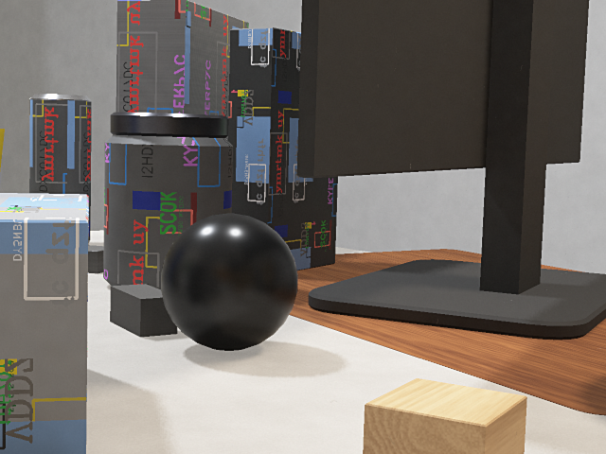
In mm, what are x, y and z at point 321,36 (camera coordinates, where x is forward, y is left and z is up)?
(400, -8, 79)

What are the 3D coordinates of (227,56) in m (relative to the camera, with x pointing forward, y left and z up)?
(0.865, 0.067, 0.152)

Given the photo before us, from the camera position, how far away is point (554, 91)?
0.76 meters

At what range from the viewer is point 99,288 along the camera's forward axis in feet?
2.13

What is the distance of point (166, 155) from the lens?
611 mm

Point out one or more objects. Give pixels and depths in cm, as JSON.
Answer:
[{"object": "block", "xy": [140, 310], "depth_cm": 49.7}, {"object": "monitor", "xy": [453, 116], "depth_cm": 55.4}, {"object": "ball", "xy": [229, 282], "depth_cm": 44.1}, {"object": "jar", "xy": [160, 187], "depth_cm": 61.3}]

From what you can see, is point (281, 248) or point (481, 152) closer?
point (281, 248)

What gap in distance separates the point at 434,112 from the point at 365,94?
9.2cm

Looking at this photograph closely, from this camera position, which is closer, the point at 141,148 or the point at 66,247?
the point at 66,247

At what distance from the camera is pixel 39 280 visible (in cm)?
30.2

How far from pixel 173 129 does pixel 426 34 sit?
0.18 metres

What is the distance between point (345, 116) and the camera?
0.43 meters

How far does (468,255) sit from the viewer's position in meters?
0.88

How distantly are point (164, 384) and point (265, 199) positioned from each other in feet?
1.05

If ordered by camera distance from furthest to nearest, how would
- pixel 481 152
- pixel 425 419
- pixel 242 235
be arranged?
pixel 481 152 → pixel 242 235 → pixel 425 419

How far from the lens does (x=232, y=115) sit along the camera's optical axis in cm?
72.6

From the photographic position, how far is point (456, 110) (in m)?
0.56

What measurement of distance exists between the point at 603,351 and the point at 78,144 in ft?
1.69
